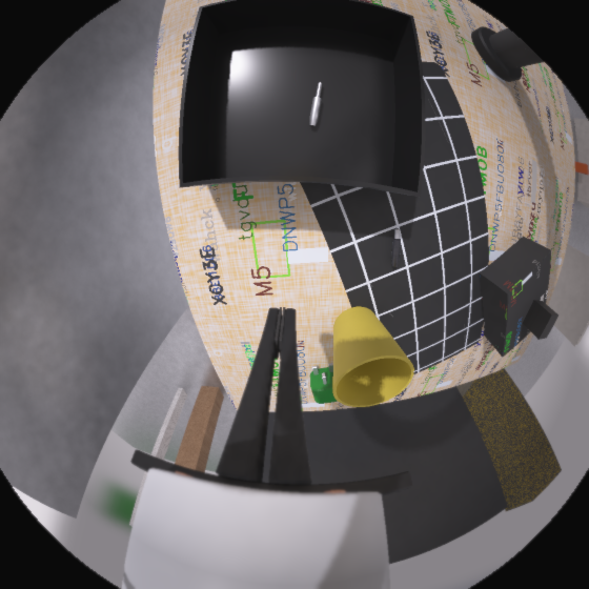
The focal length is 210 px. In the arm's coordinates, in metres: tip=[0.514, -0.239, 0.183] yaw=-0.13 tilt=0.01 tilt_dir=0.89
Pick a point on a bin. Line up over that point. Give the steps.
Bin: at (281, 89)
Going straight down, the gripper lands at: (289, 256)
Offset right in the image ~ -0.012 m
Offset up in the image ~ 0.167 m
Image right, in the arm's axes = (cos(yaw), sin(yaw)) = (cos(-0.13), sin(-0.13)) = (0.992, -0.130)
Image up, in the arm's axes = (-sin(yaw), cos(yaw)) = (0.130, 0.992)
Move = offset right * image right + offset up * image up = -0.012 * (0.992, -0.130) + 0.167 * (0.130, 0.992) = (0.010, 0.167) m
Target = tip + move = (0.514, -0.239) + (0.010, 0.167) = (0.524, -0.072) m
Length of the move = sqrt(0.010**2 + 0.167**2) = 0.167 m
Already lined up (within 0.02 m)? 0.167 >= 0.02, so no
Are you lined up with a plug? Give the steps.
Plug: at (395, 248)
Going straight down, the gripper lands at: (289, 256)
Offset right in the image ~ 0.109 m
Offset up in the image ~ 0.018 m
Image right, in the arm's axes = (cos(yaw), sin(yaw)) = (cos(-0.13), sin(-0.13)) = (0.992, -0.130)
Image up, in the arm's axes = (-sin(yaw), cos(yaw)) = (0.130, 0.992)
Move = offset right * image right + offset up * image up = 0.109 * (0.992, -0.130) + 0.018 * (0.130, 0.992) = (0.110, 0.004) m
Target = tip + move = (0.514, -0.239) + (0.110, 0.004) = (0.624, -0.235) m
Length of the move = sqrt(0.110**2 + 0.004**2) = 0.110 m
Lined up (within 0.02 m)? 0.110 >= 0.02, so no
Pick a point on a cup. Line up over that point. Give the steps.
Cup: at (363, 347)
Going straight down, the gripper lands at: (289, 256)
Offset right in the image ~ 0.067 m
Offset up in the image ~ -0.052 m
Image right, in the arm's axes = (cos(yaw), sin(yaw)) = (cos(-0.13), sin(-0.13)) = (0.992, -0.130)
Image up, in the arm's axes = (-sin(yaw), cos(yaw)) = (0.130, 0.992)
Move = offset right * image right + offset up * image up = 0.067 * (0.992, -0.130) + (-0.052) * (0.130, 0.992) = (0.060, -0.060) m
Target = tip + move = (0.514, -0.239) + (0.060, -0.060) = (0.574, -0.299) m
Length of the move = sqrt(0.060**2 + (-0.060)**2) = 0.085 m
Already lined up (within 0.02 m)? 0.085 >= 0.02, so no
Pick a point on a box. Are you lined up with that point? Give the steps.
Box: at (513, 291)
Going straight down, the gripper lands at: (289, 256)
Offset right in the image ~ 0.270 m
Offset up in the image ~ 0.004 m
Image right, in the arm's axes = (cos(yaw), sin(yaw)) = (cos(-0.13), sin(-0.13)) = (0.992, -0.130)
Image up, in the arm's axes = (-sin(yaw), cos(yaw)) = (0.130, 0.992)
Move = offset right * image right + offset up * image up = 0.270 * (0.992, -0.130) + 0.004 * (0.130, 0.992) = (0.268, -0.031) m
Target = tip + move = (0.514, -0.239) + (0.268, -0.031) = (0.782, -0.270) m
Length of the move = sqrt(0.268**2 + (-0.031)**2) = 0.270 m
Lined up (within 0.02 m)? 0.270 >= 0.02, so no
